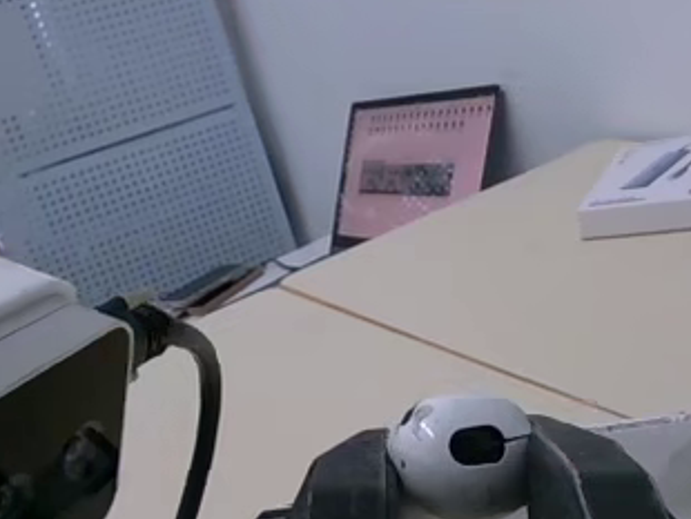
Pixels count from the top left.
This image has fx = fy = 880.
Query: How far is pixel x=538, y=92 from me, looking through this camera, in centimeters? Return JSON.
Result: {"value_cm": 94}
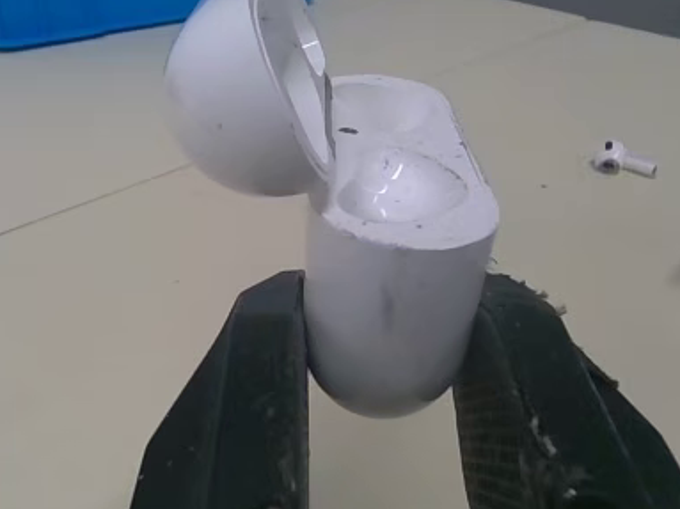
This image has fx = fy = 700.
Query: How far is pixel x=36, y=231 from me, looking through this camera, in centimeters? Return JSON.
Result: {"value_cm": 28}
